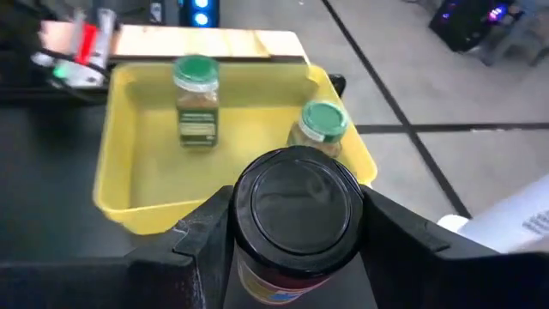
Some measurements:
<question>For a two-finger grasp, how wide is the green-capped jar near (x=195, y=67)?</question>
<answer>1.5 in</answer>
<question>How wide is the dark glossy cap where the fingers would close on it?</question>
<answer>1.7 in</answer>
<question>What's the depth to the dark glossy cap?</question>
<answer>3.5 in</answer>
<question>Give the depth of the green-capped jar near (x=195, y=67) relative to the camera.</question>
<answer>10.4 in</answer>
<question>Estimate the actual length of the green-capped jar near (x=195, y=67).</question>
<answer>3.9 in</answer>
